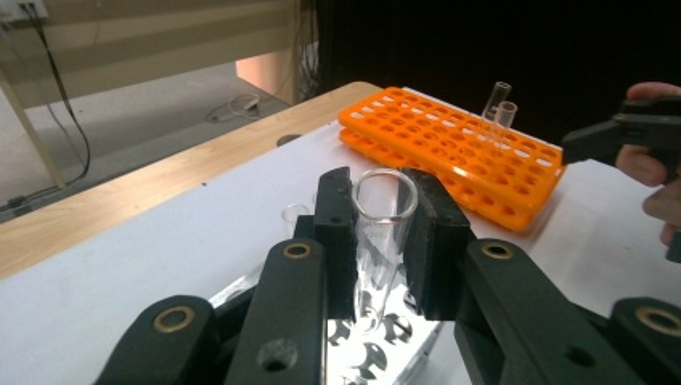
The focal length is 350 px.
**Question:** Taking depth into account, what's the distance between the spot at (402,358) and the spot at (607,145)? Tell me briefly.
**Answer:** ~21.2 cm

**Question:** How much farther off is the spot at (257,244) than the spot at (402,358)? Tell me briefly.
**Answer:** It's 14.5 cm deeper.

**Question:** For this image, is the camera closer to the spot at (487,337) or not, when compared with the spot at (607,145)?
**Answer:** yes

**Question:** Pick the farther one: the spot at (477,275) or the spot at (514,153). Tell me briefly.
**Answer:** The spot at (514,153), it's more distant.

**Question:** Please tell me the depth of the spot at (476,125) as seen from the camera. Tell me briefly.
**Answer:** 42.9 cm or so.

